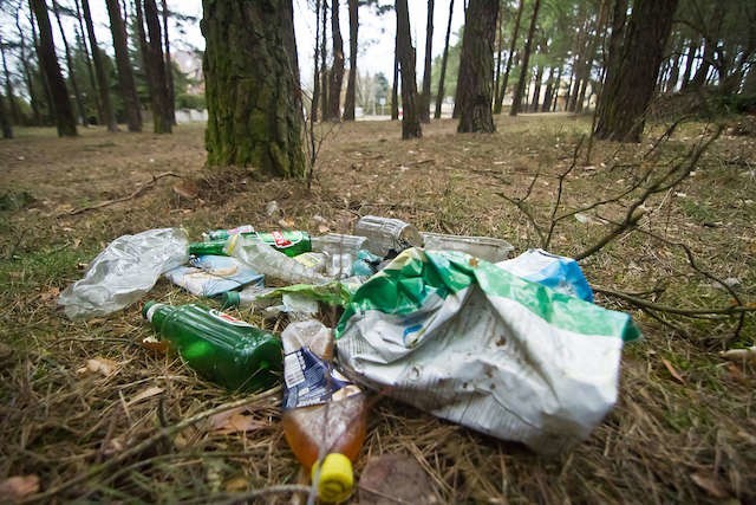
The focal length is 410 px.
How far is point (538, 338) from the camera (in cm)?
57.1
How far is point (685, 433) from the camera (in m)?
0.60
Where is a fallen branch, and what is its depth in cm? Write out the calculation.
Location: (123, 198)
Edge pixels: (58, 217), (177, 174)
Size in pixels = sqrt((177 - 58)^2 + (217 - 174)^2) = 127 px
Actual size: about 49.5 cm
Depth = focal length * actual size / size in pixels = 410 * 49.5 / 127 = 159.8 cm
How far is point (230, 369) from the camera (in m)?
0.69
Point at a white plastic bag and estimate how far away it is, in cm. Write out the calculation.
Location: (124, 272)
Edge pixels: (65, 311), (186, 232)
Size in pixels = sqrt((186 - 65)^2 + (311 - 232)^2) = 145 px
Actual size: about 32.9 cm
Depth = focal length * actual size / size in pixels = 410 * 32.9 / 145 = 93.0 cm
